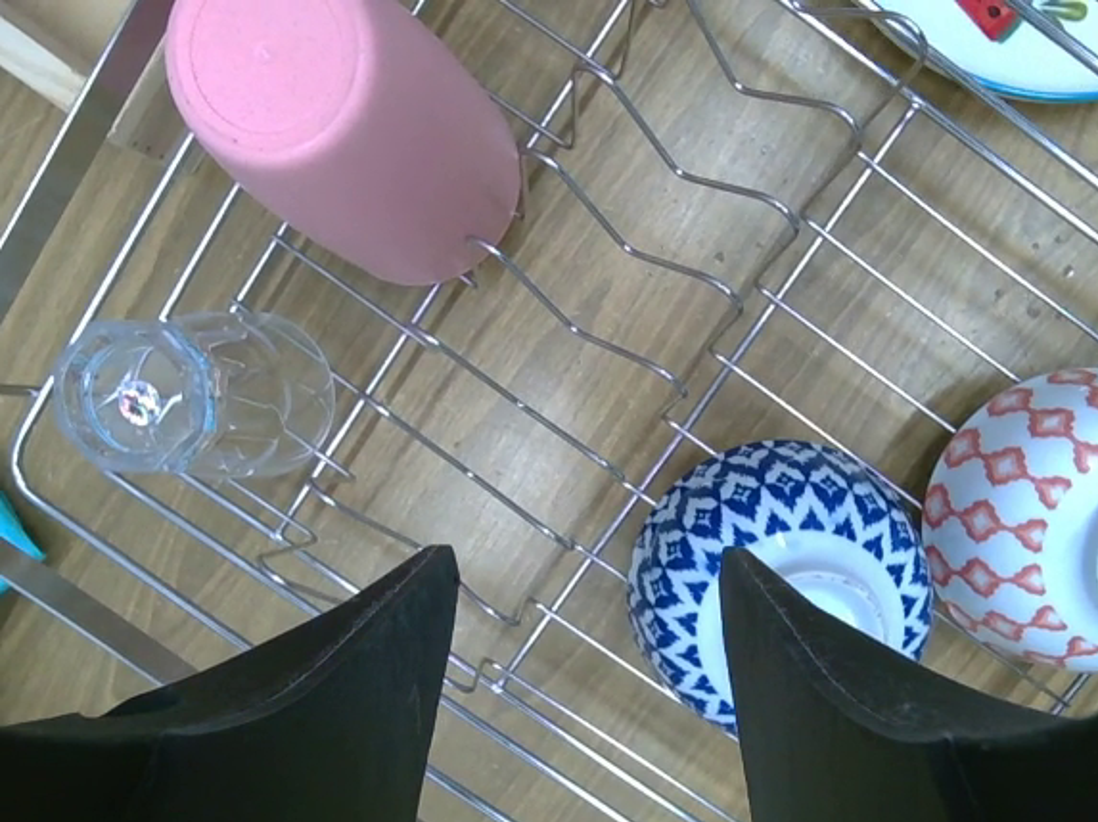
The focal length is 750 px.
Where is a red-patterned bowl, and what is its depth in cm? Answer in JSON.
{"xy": [1075, 502], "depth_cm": 24.1}
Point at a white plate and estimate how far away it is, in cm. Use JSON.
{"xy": [1024, 66], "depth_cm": 28.5}
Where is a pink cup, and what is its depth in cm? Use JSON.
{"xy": [330, 104], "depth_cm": 17.5}
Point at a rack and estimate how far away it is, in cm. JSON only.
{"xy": [870, 240], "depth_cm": 30.3}
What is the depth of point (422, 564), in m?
0.133
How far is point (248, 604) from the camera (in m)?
0.333
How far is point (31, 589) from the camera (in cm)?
21.6
